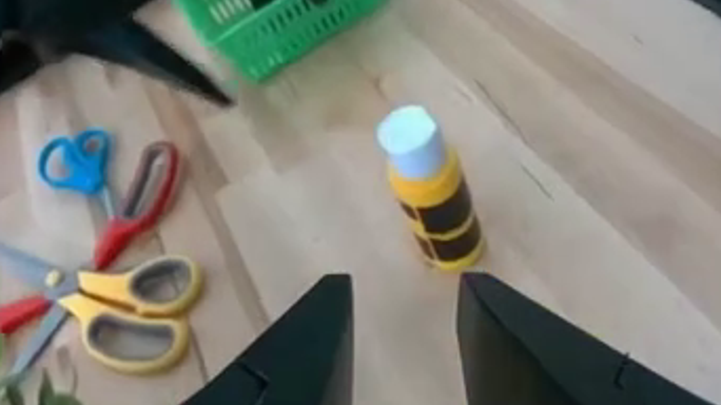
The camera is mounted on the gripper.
How much does the wrist need to advance for the fingertips to be even with the yellow-and-black tube? Measure in m.

0.188

How big is the gap between the gripper tips and the white cap at (407, 129)? Measure in m.

0.193

Relative to my gripper, is the basket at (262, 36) on the left or the right?

left

sideways move needed to align with the yellow-and-black tube? Measure in m. Positive means right.

0.025

Tool tip moves 0.7 m along its heading. Still short of the basket afterwards?

no

